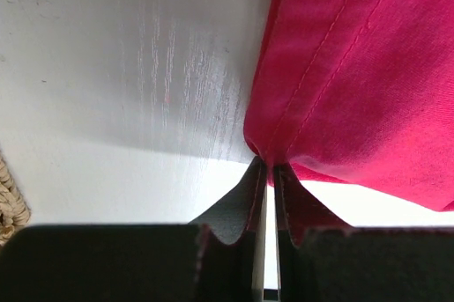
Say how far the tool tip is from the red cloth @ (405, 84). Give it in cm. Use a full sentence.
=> From the end effector fingertips to the red cloth it is 7.0 cm.
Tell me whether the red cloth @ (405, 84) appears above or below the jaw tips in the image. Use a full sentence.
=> The red cloth @ (405, 84) appears above the jaw tips in the image.
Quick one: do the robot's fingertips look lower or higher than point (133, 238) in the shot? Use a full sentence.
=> The robot's fingertips are higher in the shot.
